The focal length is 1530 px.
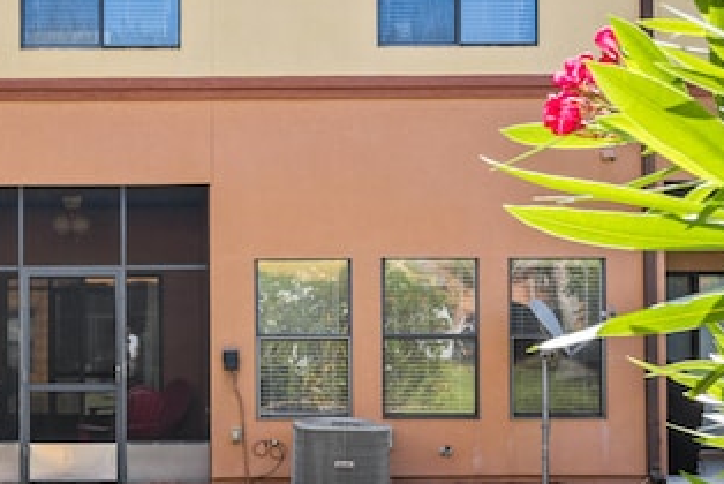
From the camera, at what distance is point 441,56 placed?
15.4m

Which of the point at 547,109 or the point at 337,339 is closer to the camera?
the point at 547,109

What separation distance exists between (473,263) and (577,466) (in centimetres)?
225

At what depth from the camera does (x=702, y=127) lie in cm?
184

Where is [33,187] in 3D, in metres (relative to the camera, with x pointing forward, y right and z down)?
(15.31, -3.32, -0.55)

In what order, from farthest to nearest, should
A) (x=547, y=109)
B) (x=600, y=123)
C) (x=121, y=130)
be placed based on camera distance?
1. (x=121, y=130)
2. (x=547, y=109)
3. (x=600, y=123)

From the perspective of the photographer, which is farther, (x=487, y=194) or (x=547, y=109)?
(x=487, y=194)

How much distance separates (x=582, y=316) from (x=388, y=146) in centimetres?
259

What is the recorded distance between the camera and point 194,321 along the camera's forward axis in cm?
1555

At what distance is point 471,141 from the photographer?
15.3 m

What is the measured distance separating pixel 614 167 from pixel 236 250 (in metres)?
3.83

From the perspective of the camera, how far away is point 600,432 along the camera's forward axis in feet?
50.3

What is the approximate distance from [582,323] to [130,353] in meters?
4.60

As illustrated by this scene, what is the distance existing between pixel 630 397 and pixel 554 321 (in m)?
1.13

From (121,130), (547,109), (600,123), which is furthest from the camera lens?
(121,130)

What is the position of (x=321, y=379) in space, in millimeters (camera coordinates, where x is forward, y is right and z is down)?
(15246, -403, 1366)

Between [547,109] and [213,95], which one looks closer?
[547,109]

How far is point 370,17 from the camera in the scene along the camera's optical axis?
15.5 metres

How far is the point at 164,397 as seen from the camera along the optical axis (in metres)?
15.5

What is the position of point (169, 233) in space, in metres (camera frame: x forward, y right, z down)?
(15.56, -1.97, -0.08)

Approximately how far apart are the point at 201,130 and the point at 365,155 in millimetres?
1658

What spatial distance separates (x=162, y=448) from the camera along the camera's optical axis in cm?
1539

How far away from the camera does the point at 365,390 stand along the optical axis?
15.2 metres
